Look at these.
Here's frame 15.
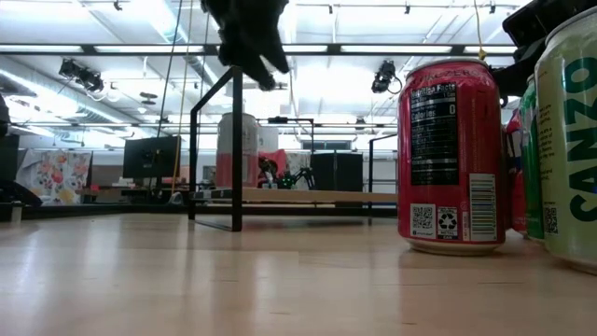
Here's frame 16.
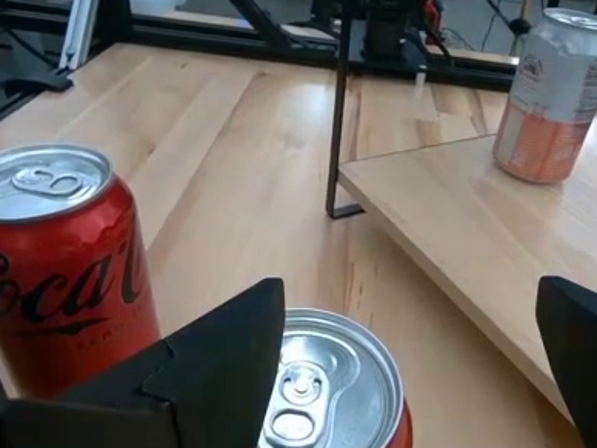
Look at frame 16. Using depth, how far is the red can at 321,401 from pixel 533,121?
31.1 centimeters
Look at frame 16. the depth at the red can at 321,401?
13.0 centimeters
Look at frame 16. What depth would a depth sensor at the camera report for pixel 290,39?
68.2 centimeters
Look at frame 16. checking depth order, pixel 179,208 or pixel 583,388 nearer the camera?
pixel 583,388
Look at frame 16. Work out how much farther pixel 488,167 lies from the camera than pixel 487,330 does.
12.7 centimeters
